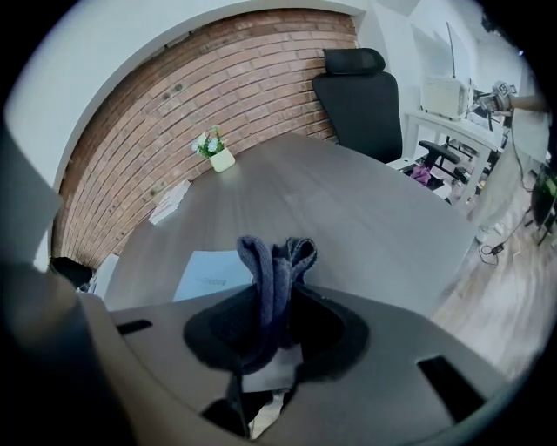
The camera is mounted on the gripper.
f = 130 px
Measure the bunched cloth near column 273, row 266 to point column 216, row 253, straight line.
16.3 centimetres.

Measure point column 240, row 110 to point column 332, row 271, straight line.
74.0 centimetres.

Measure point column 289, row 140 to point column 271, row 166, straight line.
23.4 centimetres.

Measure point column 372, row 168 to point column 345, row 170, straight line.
5.9 centimetres.

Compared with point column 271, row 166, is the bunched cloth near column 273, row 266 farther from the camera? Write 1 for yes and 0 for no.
0

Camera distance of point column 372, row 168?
23.3 centimetres.

